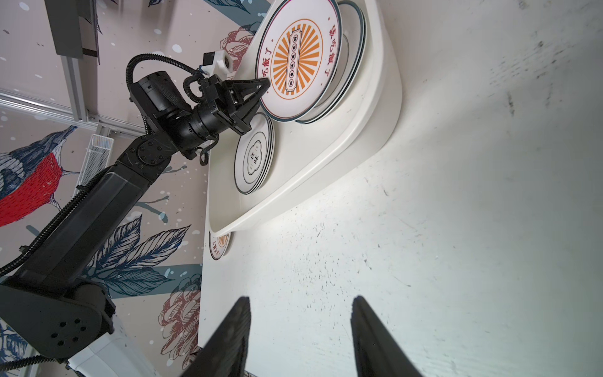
(1) Estimate depth: the surface at column 419, row 150. Give it in centimeters. Just the number.
Solution: 22.6
(2) What's the depth to the bench seen at column 457, row 228 in centimeters? Just the number.
Solution: 19.0
(3) the depth at the surface at column 252, row 17 in centimeters? Just the number.
Solution: 52.4
(4) What's the camera depth reading for the surface at column 423, row 288 in centimeters? Just the number.
Solution: 20.3
(5) please estimate depth for the surface at column 320, row 364
Give it in centimeters. Just the number.
Solution: 28.5
